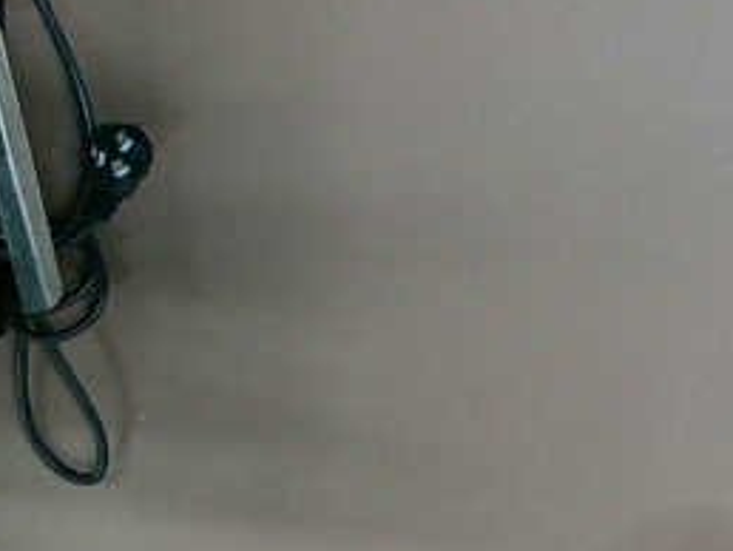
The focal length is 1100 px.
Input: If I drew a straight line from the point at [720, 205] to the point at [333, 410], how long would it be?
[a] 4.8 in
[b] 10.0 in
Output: [b]
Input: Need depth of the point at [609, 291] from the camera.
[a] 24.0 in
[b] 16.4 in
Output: [a]
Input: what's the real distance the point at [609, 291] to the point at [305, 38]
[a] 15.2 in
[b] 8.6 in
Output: [b]
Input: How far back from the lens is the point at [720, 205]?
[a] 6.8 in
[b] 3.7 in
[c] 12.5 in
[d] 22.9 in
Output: [d]
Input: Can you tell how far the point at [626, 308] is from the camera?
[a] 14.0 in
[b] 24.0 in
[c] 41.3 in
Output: [b]
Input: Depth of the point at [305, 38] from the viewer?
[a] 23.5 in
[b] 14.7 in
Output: [a]
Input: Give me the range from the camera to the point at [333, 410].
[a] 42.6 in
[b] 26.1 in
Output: [b]
